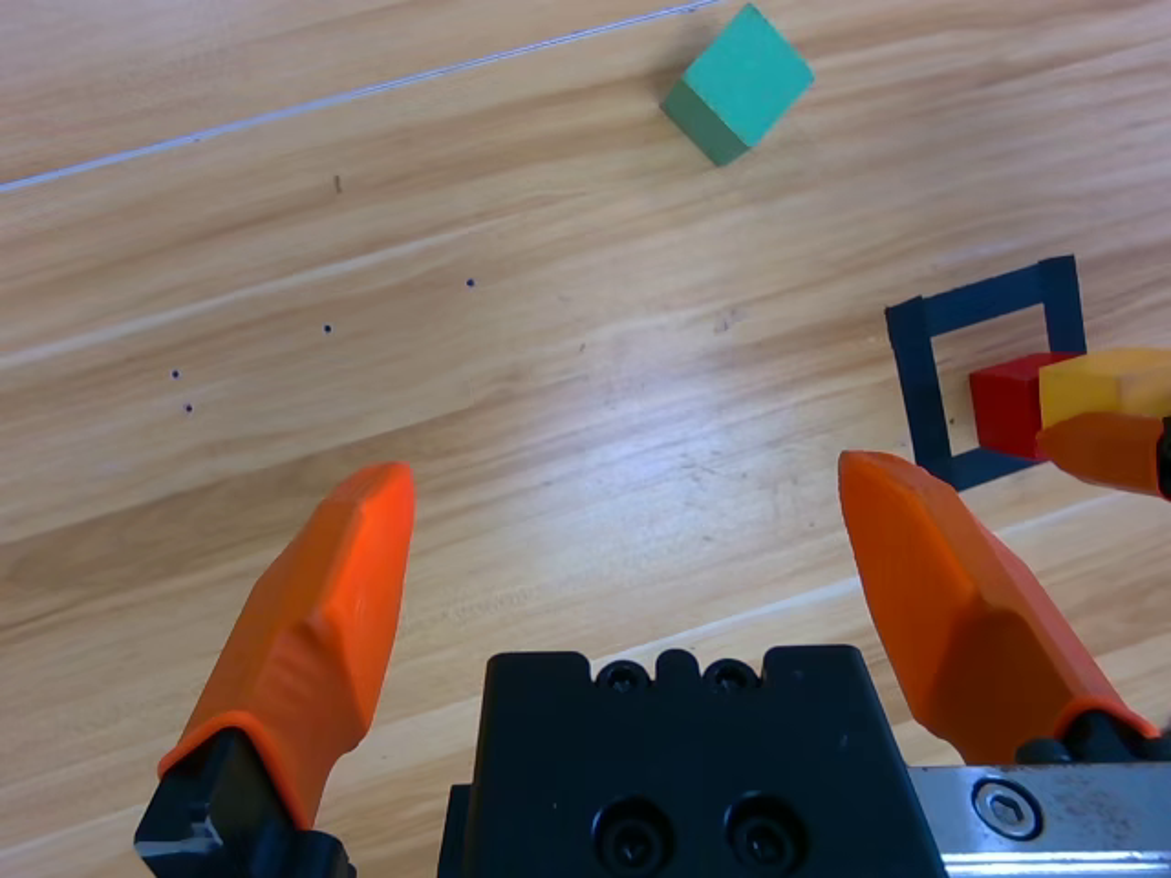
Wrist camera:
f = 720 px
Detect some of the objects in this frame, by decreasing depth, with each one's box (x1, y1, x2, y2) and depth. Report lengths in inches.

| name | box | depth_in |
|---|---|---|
| red cube | [970, 353, 1078, 461] | 13.3 |
| green cube | [662, 5, 814, 165] | 11.2 |

